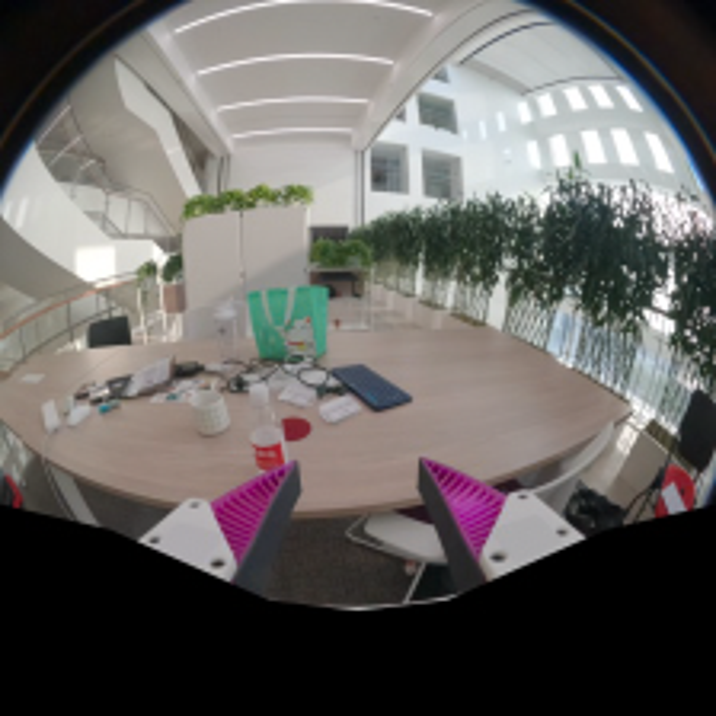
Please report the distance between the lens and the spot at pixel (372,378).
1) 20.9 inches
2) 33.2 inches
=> 2
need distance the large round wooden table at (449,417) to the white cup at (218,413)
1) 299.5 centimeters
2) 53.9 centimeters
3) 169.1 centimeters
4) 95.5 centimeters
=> 2
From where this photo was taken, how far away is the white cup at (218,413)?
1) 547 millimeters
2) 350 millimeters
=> 1
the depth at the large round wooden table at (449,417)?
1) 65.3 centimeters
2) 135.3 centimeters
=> 1
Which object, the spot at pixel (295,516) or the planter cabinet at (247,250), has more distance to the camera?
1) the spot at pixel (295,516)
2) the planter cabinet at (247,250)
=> 2
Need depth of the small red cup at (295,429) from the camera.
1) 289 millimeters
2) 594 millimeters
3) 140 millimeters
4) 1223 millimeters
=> 2
